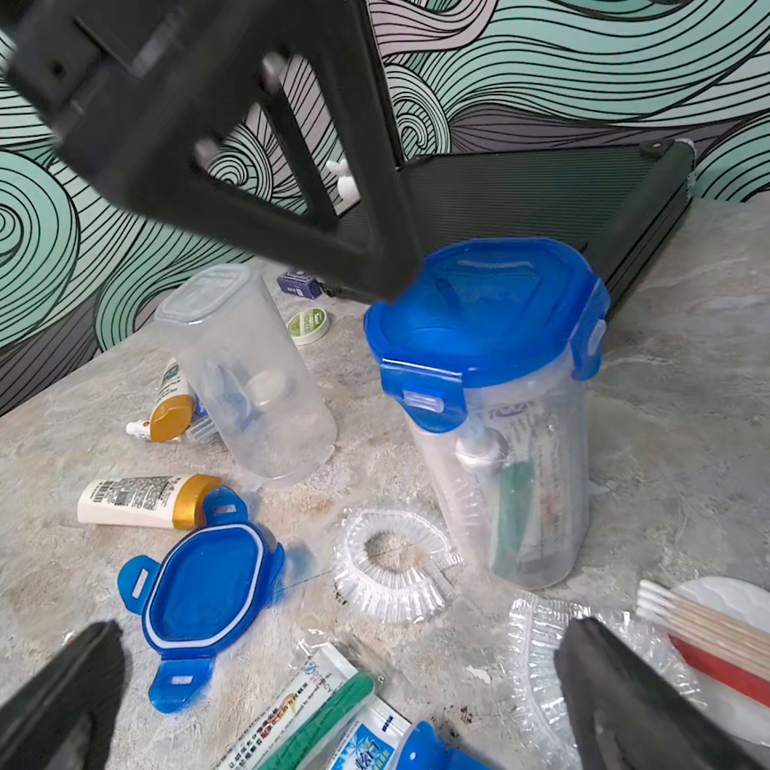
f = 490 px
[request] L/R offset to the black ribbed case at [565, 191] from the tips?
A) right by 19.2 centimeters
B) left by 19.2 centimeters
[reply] A)
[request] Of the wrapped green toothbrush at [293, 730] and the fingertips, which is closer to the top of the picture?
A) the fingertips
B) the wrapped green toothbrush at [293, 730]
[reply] A)
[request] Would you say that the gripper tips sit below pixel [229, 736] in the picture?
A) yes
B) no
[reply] B)
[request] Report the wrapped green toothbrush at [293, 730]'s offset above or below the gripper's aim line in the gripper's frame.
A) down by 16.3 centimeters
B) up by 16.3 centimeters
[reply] A)
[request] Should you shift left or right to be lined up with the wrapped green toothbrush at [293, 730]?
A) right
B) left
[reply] B)
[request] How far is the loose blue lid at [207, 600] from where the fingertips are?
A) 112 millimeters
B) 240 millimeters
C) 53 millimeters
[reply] B)
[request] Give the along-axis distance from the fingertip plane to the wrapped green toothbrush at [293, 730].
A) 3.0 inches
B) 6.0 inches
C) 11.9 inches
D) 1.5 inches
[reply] A)
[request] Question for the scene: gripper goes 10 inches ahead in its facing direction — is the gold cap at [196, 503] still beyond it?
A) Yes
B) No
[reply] B)
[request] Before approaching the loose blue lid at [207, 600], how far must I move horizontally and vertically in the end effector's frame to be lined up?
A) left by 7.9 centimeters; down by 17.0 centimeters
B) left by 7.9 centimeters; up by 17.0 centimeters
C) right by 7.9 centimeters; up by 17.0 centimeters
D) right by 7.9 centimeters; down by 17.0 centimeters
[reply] A)
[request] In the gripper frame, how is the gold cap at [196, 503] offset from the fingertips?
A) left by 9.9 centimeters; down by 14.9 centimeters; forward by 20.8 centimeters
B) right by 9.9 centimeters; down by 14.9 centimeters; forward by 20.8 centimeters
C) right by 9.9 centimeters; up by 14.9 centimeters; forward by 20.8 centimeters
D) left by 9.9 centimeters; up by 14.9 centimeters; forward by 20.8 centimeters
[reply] A)
